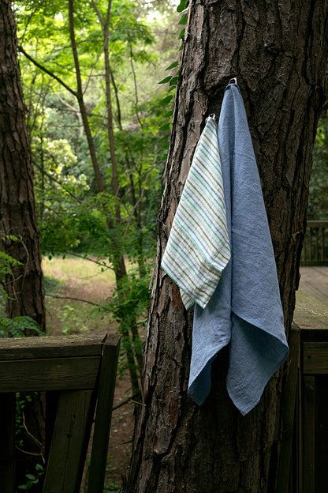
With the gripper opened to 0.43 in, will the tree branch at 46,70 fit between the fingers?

No.

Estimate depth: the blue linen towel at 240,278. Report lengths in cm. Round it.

I'd say 128 cm.

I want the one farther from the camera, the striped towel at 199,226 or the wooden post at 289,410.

The wooden post sits farther back.

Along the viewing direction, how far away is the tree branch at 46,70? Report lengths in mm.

About 3781 mm from the camera.

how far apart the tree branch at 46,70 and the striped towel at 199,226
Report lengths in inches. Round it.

That's roughly 110 in.

